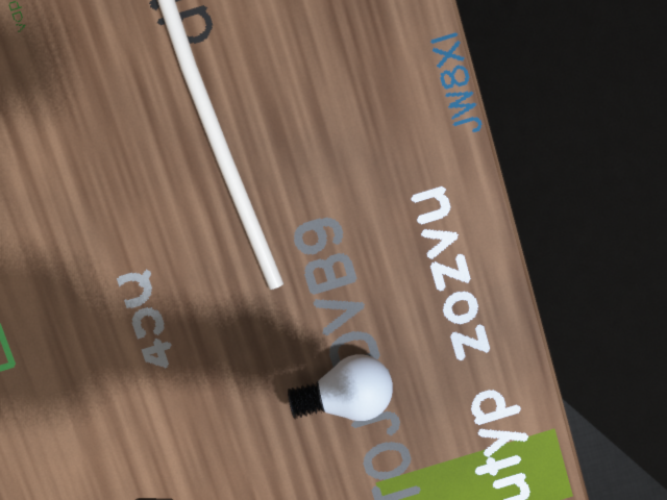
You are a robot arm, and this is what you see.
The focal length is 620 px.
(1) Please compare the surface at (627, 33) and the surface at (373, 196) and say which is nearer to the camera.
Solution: The surface at (373, 196).
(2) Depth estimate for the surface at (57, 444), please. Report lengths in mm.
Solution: Around 245 millimeters.
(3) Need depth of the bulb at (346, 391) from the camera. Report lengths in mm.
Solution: Around 223 millimeters.
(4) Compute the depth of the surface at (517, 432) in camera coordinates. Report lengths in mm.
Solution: Around 250 millimeters.
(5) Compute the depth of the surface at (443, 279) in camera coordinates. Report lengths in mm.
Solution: Around 242 millimeters.
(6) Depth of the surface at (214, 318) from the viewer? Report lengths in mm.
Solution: Around 241 millimeters.
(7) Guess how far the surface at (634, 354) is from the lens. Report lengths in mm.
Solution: Around 753 millimeters.
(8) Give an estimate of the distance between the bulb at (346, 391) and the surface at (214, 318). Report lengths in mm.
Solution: Around 59 millimeters.
